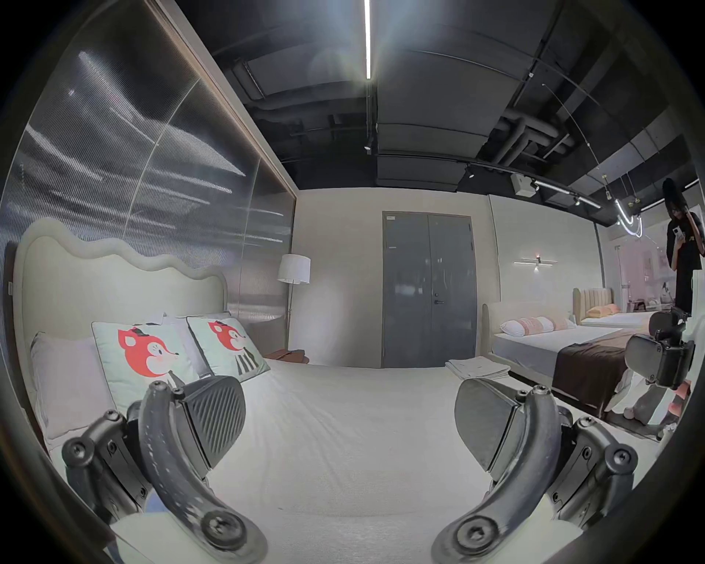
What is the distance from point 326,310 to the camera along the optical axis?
2934 mm

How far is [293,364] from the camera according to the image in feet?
4.287

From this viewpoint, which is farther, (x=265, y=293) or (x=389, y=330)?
(x=389, y=330)

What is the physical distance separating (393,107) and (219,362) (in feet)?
8.015

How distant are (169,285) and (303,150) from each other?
11.369 ft

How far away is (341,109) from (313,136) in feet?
3.102

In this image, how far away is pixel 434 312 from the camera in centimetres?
282.6

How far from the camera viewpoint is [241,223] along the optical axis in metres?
1.778

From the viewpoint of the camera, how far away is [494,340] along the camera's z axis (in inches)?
94.11

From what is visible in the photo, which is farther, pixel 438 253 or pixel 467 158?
pixel 438 253

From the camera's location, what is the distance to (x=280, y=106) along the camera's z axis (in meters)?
2.120

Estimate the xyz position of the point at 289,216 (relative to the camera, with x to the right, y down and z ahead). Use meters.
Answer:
(-0.975, -1.007, 3.030)

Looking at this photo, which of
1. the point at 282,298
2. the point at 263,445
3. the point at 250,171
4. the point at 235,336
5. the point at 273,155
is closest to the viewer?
the point at 263,445

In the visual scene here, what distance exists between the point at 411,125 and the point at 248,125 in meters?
1.704

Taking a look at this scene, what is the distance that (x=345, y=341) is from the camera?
286.4cm

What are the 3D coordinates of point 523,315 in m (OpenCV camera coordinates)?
(2.545, 0.502, 2.419)

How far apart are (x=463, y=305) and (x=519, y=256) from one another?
1.389 meters

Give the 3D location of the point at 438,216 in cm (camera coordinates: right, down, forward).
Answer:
(133.8, -101.8, 298.3)

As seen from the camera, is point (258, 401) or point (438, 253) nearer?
point (258, 401)

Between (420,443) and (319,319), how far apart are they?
99.79 inches

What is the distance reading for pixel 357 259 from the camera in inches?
118.00

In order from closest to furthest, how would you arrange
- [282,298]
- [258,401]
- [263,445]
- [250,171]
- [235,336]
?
1. [263,445]
2. [258,401]
3. [235,336]
4. [250,171]
5. [282,298]

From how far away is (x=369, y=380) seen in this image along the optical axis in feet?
3.509
